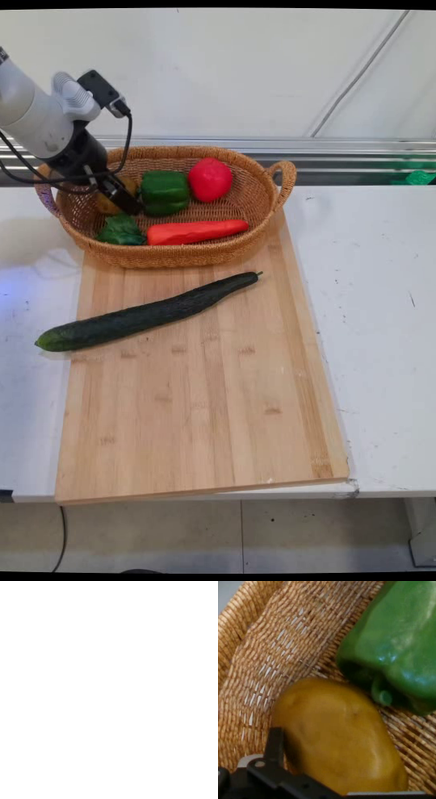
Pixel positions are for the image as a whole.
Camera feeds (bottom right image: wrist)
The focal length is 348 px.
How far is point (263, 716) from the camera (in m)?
0.232
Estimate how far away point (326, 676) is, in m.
0.239
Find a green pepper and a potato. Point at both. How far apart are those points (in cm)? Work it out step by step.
Green pepper: at (414, 636), depth ≈ 18.0 cm
Potato: at (339, 735), depth ≈ 18.2 cm
Offset in the image plane ≈ 6.4 cm
Depth offset = 18.2 - 18.0 = 0.2 cm
Total distance = sqrt(offset in the image plane^2 + depth offset^2) = sqrt(6.4^2 + 0.2^2) = 6.4 cm
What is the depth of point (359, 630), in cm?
19.0
